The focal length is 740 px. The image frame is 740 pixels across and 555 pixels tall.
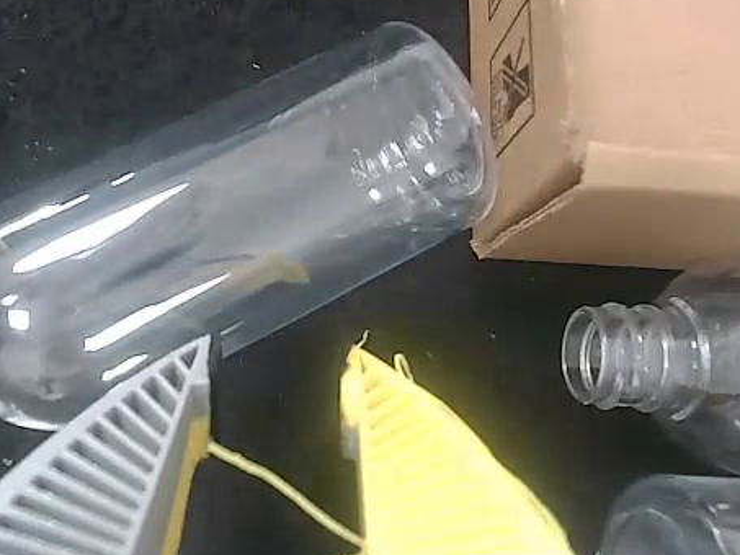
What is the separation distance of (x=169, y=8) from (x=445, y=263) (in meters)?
0.087

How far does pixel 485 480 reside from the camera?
0.096 metres

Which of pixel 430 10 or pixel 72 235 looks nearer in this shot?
pixel 72 235

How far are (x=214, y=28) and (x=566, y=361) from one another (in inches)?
4.17

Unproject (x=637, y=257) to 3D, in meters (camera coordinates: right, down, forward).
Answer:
(0.054, -0.004, 0.159)

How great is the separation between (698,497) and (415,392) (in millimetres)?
54

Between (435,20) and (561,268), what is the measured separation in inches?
2.58

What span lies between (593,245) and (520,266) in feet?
0.062

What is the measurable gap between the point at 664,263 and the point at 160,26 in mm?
122

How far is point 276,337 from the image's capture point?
0.154 metres

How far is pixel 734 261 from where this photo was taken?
15.6 cm

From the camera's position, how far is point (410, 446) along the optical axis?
103mm

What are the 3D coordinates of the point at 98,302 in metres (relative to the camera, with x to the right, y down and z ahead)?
(-0.045, 0.004, 0.119)

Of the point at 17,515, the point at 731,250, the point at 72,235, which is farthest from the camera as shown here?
the point at 731,250

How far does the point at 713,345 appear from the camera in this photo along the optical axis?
138 millimetres

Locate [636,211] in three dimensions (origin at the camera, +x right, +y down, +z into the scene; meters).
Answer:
(0.043, -0.011, 0.127)

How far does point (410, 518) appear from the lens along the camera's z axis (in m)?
0.091

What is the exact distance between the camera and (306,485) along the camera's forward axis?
0.148 meters

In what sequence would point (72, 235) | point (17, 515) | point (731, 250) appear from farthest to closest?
point (731, 250), point (72, 235), point (17, 515)

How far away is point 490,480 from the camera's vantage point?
0.314ft

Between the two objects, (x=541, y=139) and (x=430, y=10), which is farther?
(x=430, y=10)

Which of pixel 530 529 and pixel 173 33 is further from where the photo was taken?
pixel 173 33

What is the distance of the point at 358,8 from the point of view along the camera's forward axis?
0.575 feet
